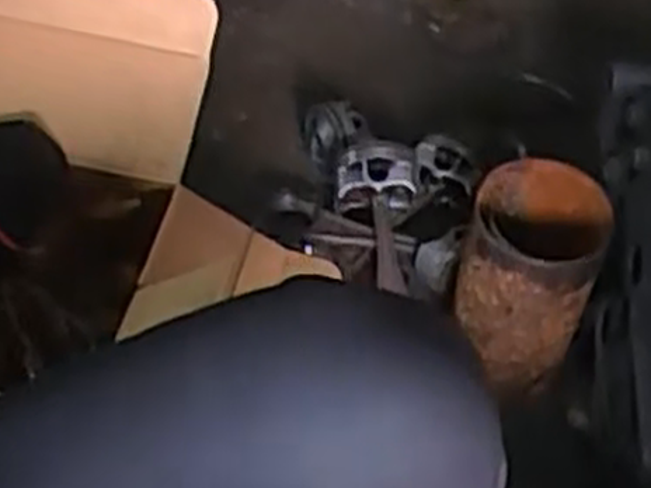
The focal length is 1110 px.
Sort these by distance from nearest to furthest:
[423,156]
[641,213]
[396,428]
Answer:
[396,428], [641,213], [423,156]

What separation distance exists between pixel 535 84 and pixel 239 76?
29.4 cm

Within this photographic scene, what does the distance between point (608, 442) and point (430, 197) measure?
29.8cm

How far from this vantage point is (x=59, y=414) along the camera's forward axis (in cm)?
37.7

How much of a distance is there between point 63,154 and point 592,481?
45.8 centimetres

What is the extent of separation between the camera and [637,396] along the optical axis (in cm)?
71.3

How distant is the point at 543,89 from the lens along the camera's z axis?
1098 millimetres

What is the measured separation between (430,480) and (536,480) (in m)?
0.51

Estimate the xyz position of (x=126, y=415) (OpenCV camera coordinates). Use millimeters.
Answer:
(-65, 57, 370)

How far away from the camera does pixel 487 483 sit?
1.250ft

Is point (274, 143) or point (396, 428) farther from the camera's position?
point (274, 143)

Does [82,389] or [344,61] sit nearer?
[82,389]

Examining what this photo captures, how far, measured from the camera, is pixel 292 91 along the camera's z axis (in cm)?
104.9

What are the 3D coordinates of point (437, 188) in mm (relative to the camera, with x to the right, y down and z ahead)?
(97, -48, 962)

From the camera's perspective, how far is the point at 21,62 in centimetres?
83.8

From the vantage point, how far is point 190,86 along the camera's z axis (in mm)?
814

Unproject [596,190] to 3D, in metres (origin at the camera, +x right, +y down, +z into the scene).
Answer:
(0.198, -0.040, 0.803)

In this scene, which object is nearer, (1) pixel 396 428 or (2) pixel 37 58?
(1) pixel 396 428

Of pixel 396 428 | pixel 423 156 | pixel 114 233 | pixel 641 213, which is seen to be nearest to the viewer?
pixel 396 428

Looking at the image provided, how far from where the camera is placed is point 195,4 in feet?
2.67

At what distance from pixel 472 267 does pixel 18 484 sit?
45.7 centimetres

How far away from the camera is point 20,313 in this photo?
77.3 cm

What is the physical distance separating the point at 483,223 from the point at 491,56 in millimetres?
415
